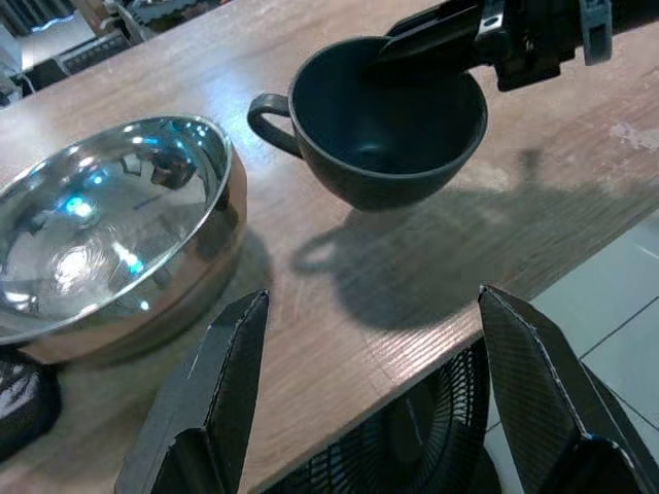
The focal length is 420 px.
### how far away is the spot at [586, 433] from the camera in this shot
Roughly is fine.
6 cm

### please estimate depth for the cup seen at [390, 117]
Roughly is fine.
27 cm

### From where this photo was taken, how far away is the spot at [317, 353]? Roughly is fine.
22 cm

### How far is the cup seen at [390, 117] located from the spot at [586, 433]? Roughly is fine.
23 cm

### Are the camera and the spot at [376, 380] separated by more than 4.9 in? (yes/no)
Yes

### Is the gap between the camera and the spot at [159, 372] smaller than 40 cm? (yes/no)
Yes

